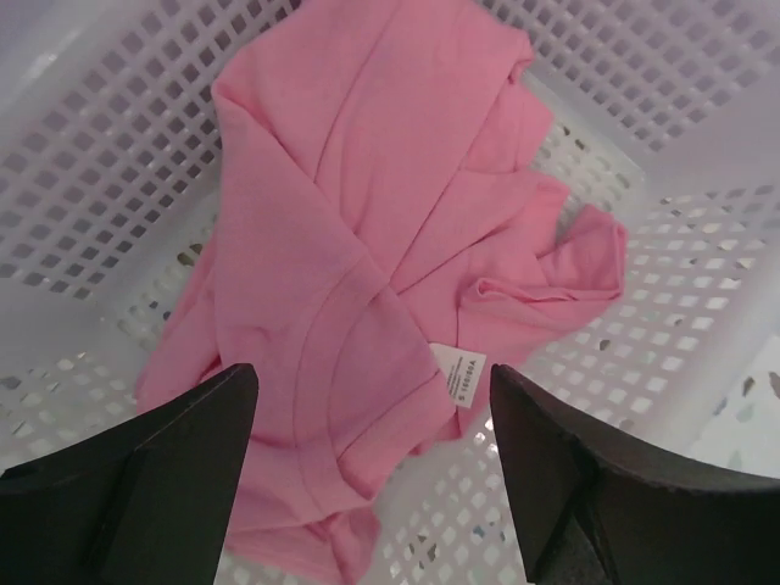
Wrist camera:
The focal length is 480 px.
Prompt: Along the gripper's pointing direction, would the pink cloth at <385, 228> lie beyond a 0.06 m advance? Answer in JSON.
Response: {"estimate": true}

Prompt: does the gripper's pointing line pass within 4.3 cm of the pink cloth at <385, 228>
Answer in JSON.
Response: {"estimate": true}

